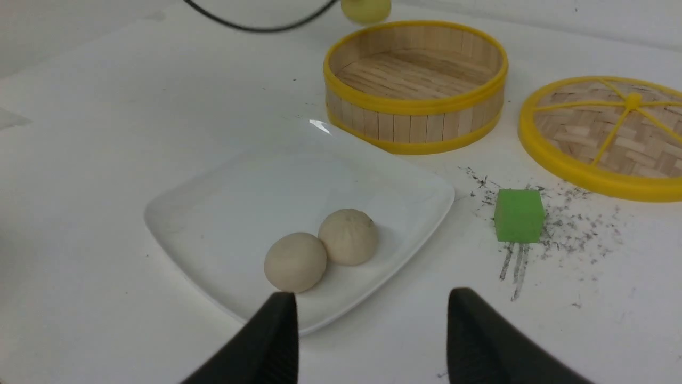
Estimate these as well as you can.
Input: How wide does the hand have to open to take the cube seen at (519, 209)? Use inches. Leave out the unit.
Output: 1.7
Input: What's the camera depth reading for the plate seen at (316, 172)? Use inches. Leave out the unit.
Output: 20.8
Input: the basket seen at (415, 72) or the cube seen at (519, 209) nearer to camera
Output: cube
